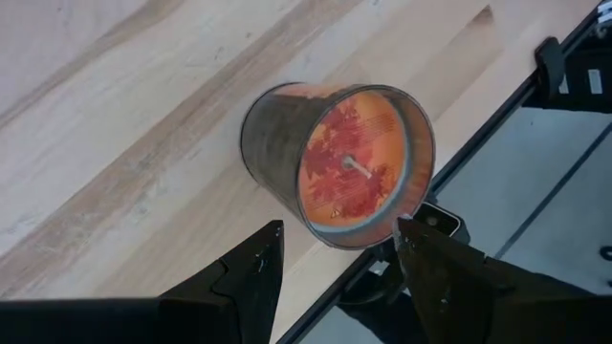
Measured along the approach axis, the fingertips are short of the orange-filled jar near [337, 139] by 0.036 m.
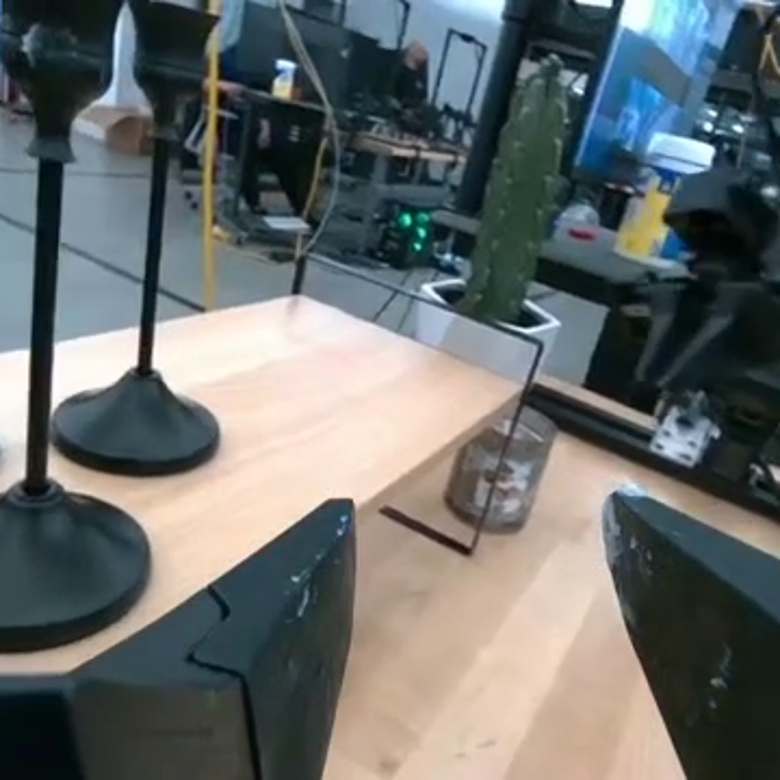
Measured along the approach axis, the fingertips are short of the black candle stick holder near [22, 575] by 0.071 m.
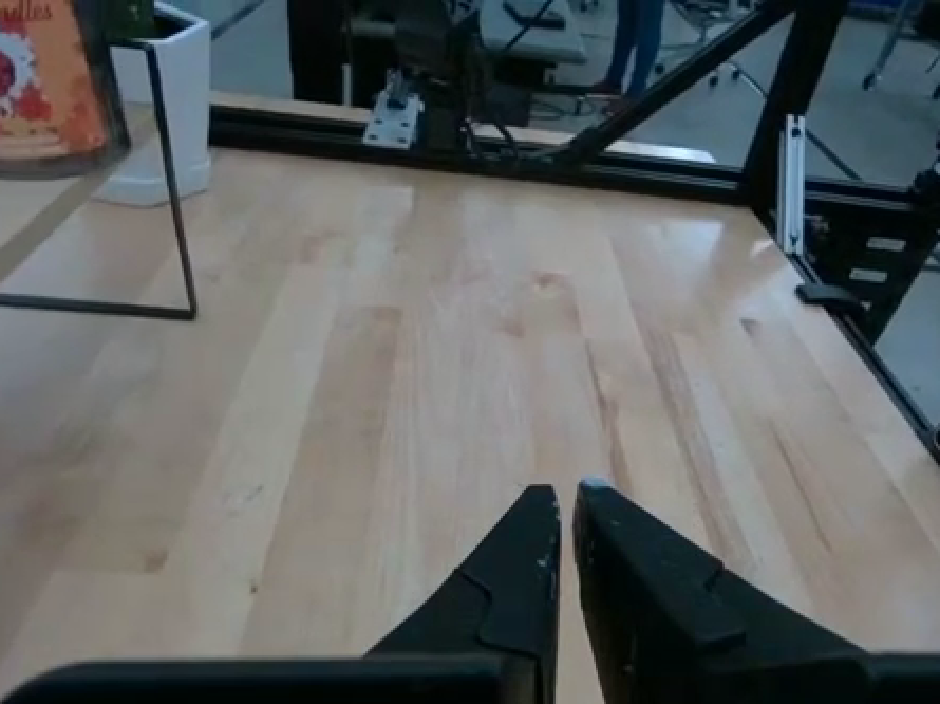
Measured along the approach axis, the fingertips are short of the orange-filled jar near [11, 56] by 0.198 m.
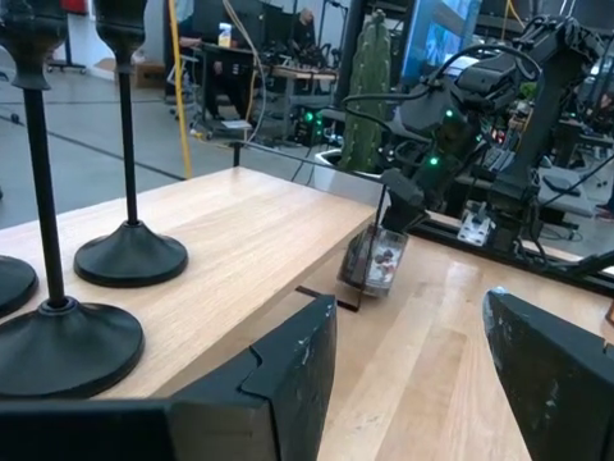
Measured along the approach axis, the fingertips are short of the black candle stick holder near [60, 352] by 0.058 m.
